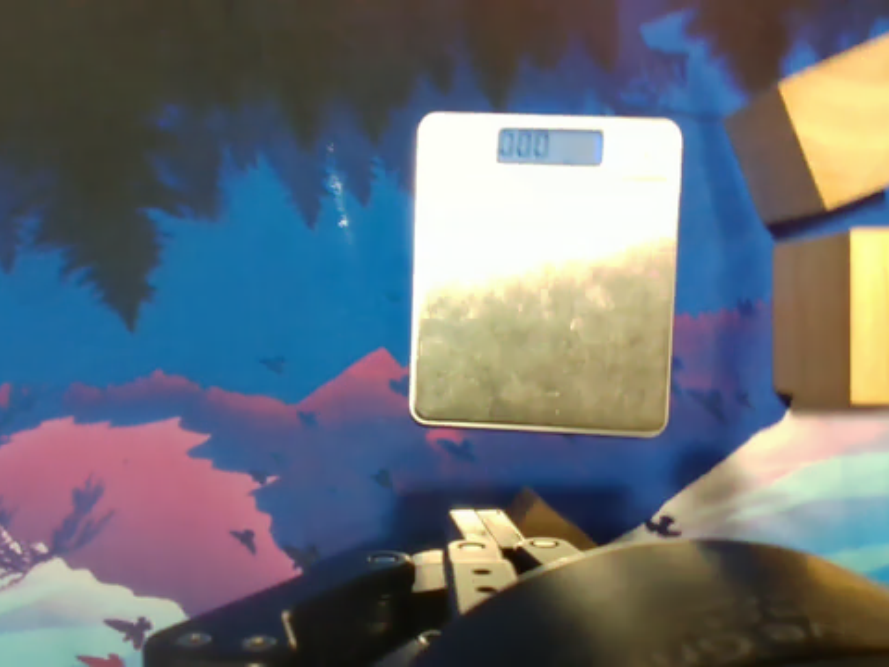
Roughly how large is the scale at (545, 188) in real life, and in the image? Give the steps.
Physical size ≈ 12.8 cm
Edges: (538, 428), (551, 115)
Size in the image = sqrt((551 - 538)^2 + (428 - 115)^2) = 313 px
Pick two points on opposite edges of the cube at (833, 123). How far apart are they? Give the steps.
Physical size ≈ 4.9 cm
Edges: (811, 69), (864, 197)
Size in the image = sqrt((864 - 811)^2 + (197 - 69)^2) = 139 px
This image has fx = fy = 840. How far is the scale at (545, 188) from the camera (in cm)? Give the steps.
Distance from the camera = focal length * physical size / size in the image = 840 * 12.8 / 313 = 34.4 cm
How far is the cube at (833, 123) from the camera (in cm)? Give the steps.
Distance from the camera = focal length * physical size / size in the image = 840 * 4.9 / 139 = 29.6 cm
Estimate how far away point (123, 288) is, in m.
0.359
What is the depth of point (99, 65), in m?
0.357
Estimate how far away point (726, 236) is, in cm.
35.1
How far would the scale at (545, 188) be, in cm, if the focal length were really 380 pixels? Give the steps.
Distance from the camera = focal length * physical size / size in the image = 380 * 12.8 / 313 = 15.5 cm
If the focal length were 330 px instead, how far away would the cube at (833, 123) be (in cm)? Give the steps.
Distance from the camera = focal length * physical size / size in the image = 330 * 4.9 / 139 = 11.6 cm
